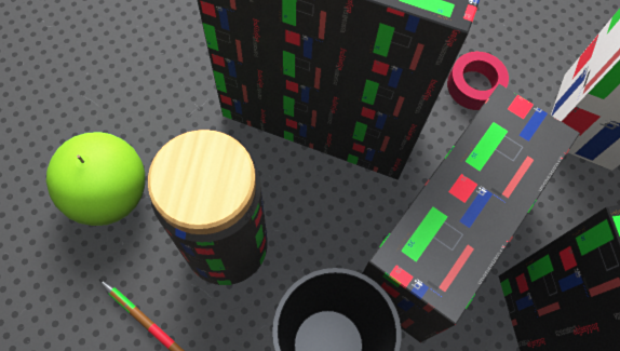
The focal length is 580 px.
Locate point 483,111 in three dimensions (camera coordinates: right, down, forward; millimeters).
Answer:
(123, -45, 416)

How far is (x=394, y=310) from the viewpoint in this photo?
1.234 feet

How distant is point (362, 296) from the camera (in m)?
0.406

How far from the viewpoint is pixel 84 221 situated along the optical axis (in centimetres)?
44.3

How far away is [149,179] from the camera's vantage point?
33.6cm

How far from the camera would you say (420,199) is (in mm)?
389

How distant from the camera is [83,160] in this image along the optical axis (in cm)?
42.6

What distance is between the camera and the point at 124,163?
0.440 m

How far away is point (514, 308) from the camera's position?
0.453m

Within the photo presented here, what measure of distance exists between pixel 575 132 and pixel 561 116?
0.293 feet

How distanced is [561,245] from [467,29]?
0.508ft

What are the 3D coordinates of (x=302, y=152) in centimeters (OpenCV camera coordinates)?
(-0.6, -2.0, 51.3)

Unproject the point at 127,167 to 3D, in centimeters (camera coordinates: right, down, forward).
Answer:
(-13.9, -0.6, 44.1)

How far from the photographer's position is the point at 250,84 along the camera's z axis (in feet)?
1.480
